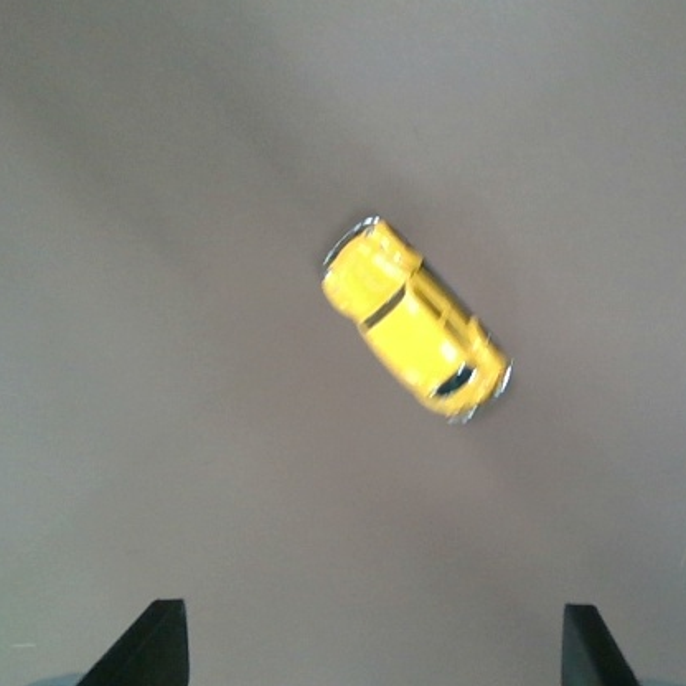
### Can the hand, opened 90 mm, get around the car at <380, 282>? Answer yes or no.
yes

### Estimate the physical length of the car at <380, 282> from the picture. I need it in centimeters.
10.7 cm

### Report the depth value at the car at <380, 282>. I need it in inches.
11.9 in

